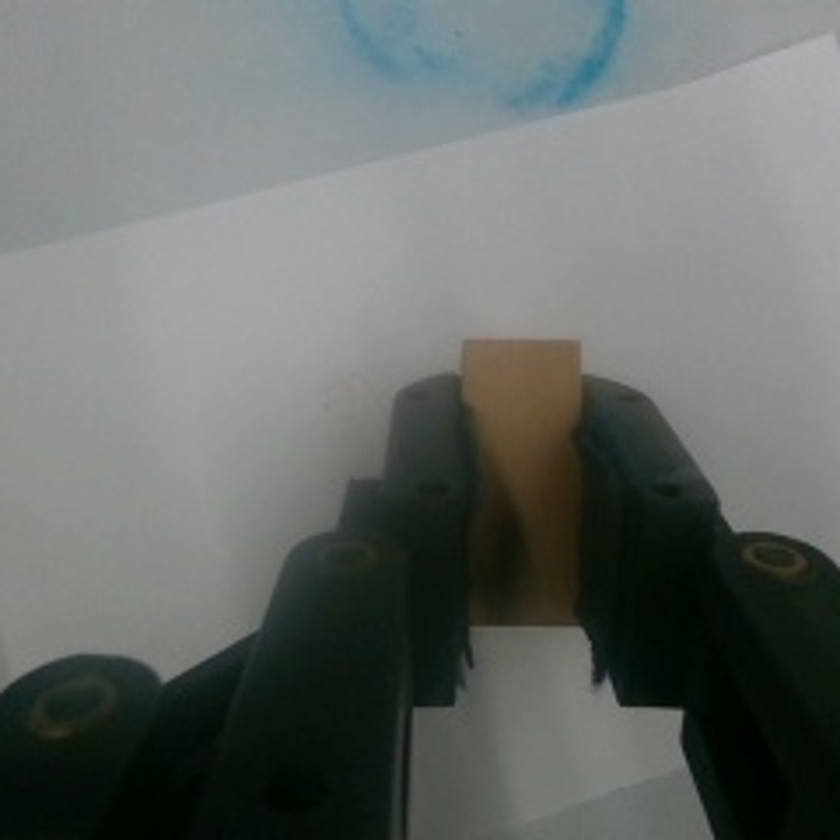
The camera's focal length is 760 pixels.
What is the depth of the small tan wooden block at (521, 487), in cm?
9.7
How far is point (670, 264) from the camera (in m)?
0.122
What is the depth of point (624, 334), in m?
0.120
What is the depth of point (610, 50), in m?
0.126
